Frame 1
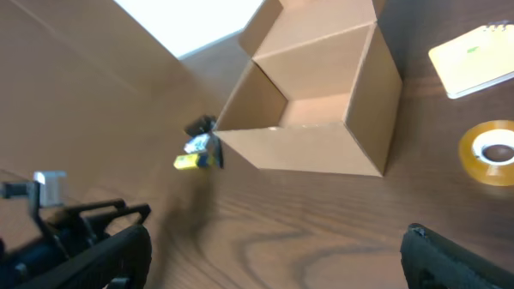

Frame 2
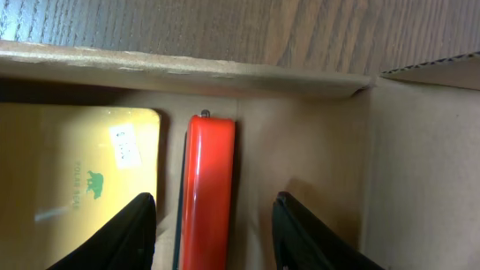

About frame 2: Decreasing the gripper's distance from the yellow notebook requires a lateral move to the left.
